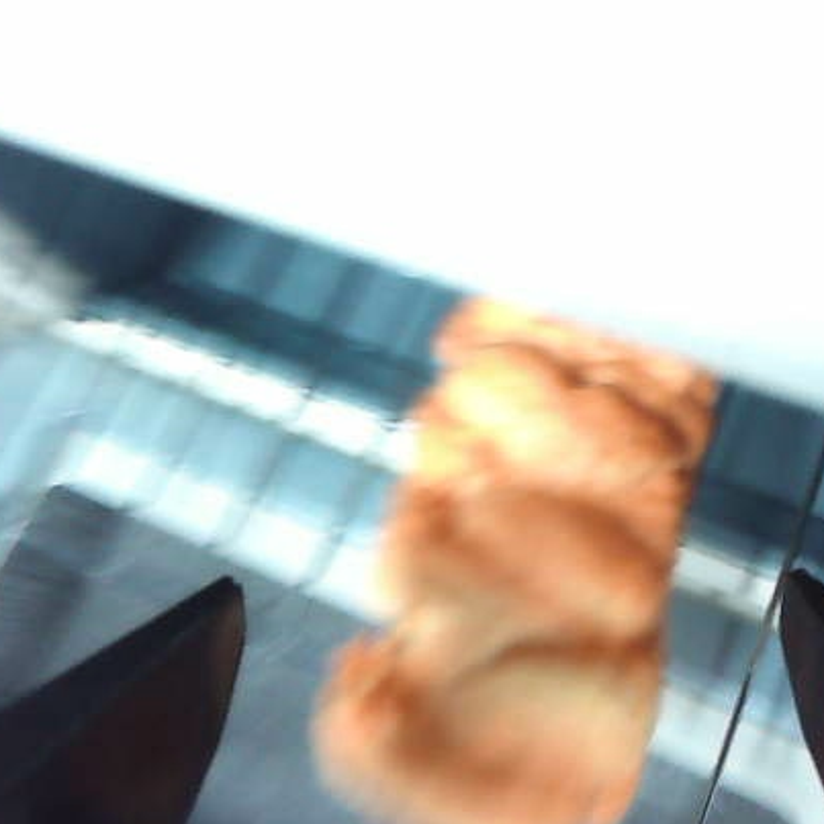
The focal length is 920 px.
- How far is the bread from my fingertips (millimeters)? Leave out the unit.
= 25
